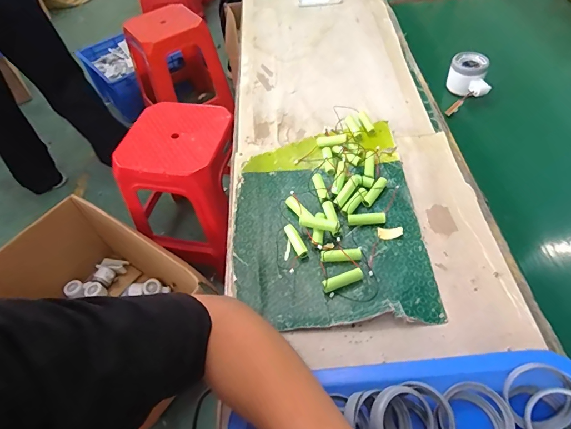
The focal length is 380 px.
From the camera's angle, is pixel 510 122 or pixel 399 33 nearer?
pixel 399 33

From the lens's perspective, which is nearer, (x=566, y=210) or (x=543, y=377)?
(x=543, y=377)

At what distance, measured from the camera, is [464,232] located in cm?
48.4

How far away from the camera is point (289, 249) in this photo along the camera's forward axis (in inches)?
19.47

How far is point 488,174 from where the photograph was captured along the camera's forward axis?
3.831 ft

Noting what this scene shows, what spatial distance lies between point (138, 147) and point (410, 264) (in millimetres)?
872

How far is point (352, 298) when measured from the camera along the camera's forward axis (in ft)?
1.446

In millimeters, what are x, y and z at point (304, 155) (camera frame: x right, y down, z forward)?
(29, -93, 596)

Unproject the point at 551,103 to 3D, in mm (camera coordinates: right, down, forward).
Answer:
(703, -292, 1001)

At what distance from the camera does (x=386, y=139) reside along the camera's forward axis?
23.98 inches

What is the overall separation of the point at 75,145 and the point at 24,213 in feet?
1.245

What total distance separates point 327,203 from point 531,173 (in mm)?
840

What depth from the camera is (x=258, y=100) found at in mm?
703

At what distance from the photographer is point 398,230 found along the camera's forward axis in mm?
496

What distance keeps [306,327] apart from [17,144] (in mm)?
1747

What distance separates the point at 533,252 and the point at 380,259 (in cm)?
81.7

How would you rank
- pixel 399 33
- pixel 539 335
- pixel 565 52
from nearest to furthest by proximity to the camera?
pixel 539 335 < pixel 399 33 < pixel 565 52

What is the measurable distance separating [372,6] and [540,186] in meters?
0.665

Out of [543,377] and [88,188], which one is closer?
[543,377]

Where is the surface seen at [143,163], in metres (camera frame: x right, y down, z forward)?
(-0.393, -0.142, 1.047)

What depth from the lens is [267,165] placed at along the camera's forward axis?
0.592m

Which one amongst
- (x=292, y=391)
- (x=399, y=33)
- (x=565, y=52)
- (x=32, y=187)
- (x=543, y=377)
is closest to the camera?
(x=292, y=391)

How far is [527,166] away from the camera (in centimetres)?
107.2
